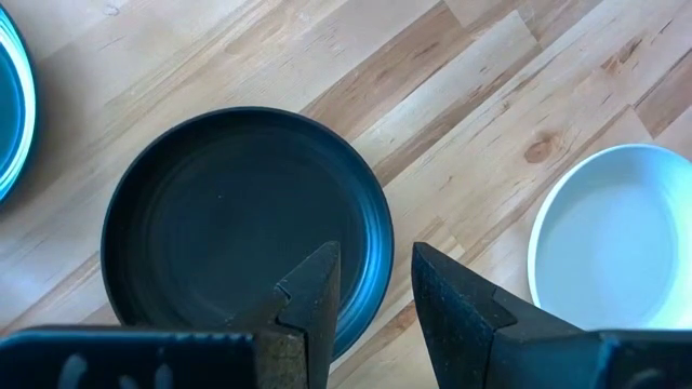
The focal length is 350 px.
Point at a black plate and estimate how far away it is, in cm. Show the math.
Pixel: (249, 188)
Edge pixels: (112, 203), (393, 246)
Apparent span = sqrt((393 - 112)**2 + (246 - 203)**2) = 284 px
Real span ~ 19.4 cm
Depth = focal length * real span / apparent span = 350 * 19.4 / 284 = 23.9 cm
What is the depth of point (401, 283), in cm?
29.0
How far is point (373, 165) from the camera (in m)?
0.283
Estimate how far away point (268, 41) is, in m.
0.267
